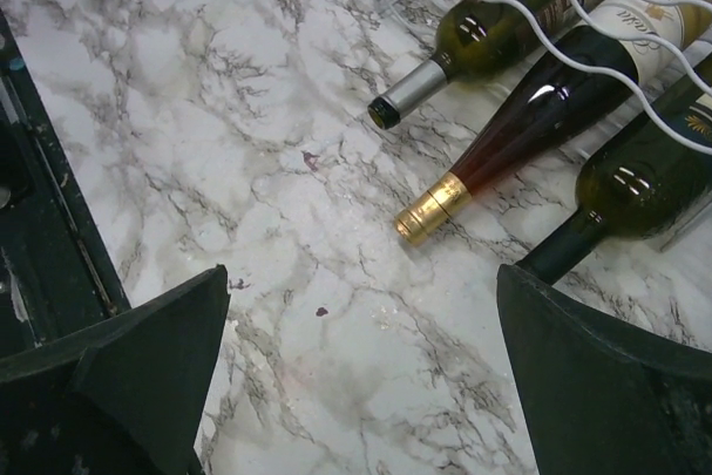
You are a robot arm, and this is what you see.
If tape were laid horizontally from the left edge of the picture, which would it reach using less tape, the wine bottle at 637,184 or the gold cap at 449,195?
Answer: The gold cap
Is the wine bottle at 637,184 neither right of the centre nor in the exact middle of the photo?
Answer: No
